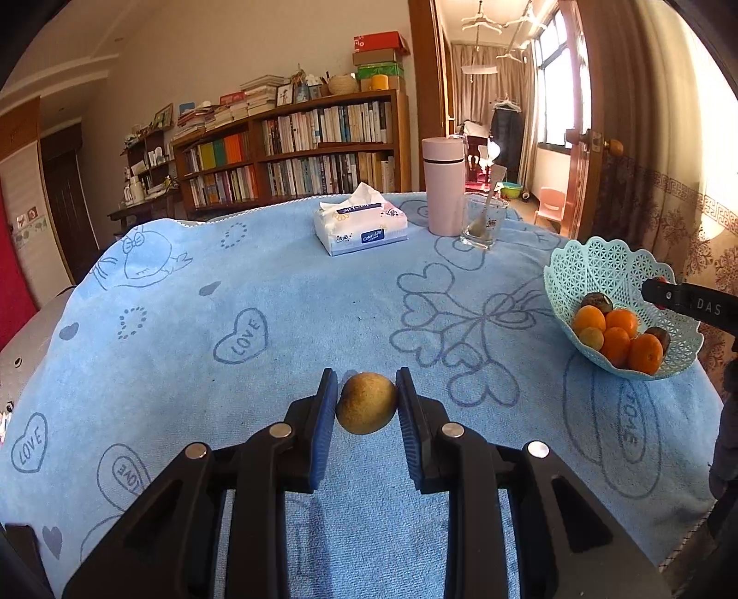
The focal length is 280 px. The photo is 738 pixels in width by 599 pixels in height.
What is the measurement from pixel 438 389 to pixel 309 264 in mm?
248

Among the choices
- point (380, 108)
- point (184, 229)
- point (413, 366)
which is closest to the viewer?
point (413, 366)

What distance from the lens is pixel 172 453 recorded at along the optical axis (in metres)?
0.16

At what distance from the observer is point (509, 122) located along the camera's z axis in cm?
334.6

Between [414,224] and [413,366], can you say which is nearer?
[413,366]

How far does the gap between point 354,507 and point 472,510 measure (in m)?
0.13

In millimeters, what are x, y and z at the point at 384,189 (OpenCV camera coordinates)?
(90, -556, 1296)

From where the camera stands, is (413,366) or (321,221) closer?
(413,366)

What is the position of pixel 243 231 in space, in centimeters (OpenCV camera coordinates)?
(-22.7, -13.5, 48.0)

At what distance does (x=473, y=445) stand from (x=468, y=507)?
23 mm

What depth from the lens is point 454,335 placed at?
26.2cm

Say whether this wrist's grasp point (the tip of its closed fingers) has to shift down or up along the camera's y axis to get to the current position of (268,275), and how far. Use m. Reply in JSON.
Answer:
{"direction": "up", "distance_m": 0.073}

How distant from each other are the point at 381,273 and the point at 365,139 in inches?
44.39

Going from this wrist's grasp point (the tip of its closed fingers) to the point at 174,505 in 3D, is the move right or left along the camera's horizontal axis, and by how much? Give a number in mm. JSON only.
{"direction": "left", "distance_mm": 47}

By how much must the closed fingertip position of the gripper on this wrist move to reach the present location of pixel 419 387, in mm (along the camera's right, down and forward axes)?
(43, 32, 88)

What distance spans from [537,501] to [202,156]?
7.230 ft

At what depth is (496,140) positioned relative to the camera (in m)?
3.61

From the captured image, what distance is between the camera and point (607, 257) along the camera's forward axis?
270mm

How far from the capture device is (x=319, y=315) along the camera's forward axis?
0.975 feet

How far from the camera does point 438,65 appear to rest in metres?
1.00

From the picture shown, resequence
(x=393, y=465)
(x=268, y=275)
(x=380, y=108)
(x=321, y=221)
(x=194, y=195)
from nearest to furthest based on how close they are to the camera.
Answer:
(x=393, y=465), (x=268, y=275), (x=321, y=221), (x=380, y=108), (x=194, y=195)

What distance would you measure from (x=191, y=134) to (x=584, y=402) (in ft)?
7.09

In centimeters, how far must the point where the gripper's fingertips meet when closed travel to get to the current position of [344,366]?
11.4

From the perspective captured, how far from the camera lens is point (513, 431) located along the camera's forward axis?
0.574ft

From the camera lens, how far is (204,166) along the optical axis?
159.3 centimetres

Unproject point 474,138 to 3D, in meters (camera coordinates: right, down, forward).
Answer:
(1.178, -1.795, 2.548)

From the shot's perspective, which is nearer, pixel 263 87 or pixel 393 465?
pixel 393 465
